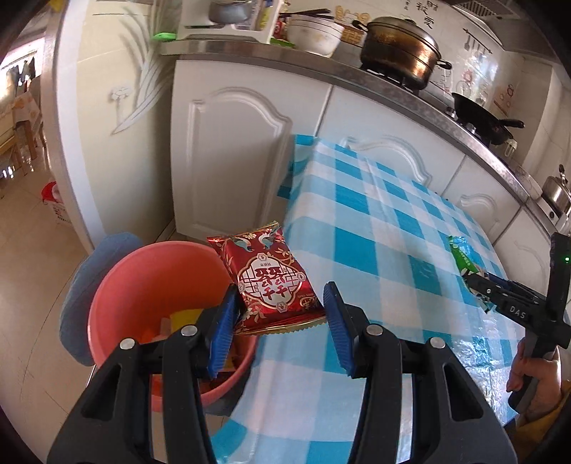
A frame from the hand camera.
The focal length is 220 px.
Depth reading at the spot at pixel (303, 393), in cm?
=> 12.0 cm
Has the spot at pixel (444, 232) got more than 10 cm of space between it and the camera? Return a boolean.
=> True
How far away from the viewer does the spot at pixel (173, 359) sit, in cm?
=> 5.9 cm
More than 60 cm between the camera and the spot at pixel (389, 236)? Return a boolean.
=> False
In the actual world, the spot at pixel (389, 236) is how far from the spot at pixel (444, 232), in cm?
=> 19.6 cm
